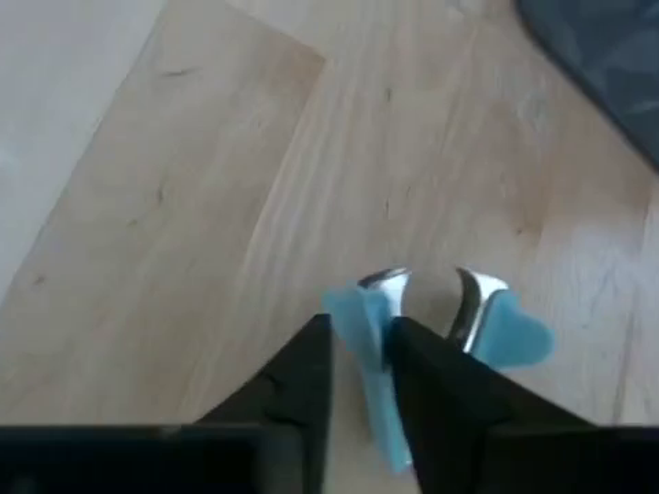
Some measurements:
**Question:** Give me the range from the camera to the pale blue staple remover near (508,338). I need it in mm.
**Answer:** 135 millimeters

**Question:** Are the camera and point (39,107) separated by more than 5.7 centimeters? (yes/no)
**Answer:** Yes

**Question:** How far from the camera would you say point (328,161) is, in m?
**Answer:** 0.134 meters

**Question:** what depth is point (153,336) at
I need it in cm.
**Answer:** 11.0 centimeters

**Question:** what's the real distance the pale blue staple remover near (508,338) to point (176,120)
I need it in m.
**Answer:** 0.115 meters

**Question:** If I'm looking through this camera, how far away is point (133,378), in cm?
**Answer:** 10.7 centimeters

